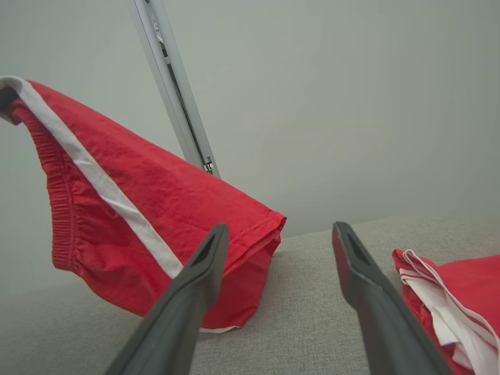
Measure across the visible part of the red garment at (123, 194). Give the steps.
Actual size ≈ 13.6 cm
Edges: (79, 276), (151, 144)
Size in pixels = √((151 - 79)² + (276 - 144)²) = 150 px
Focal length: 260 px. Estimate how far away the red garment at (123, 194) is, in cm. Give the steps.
Depth = focal length · actual size / size in pixels = 260 · 13.6 / 150 = 23.6 cm
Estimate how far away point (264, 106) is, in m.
0.652
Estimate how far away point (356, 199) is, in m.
0.720
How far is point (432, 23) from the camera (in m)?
0.570
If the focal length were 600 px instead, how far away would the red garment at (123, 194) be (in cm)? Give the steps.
Depth = focal length · actual size / size in pixels = 600 · 13.6 / 150 = 54.4 cm
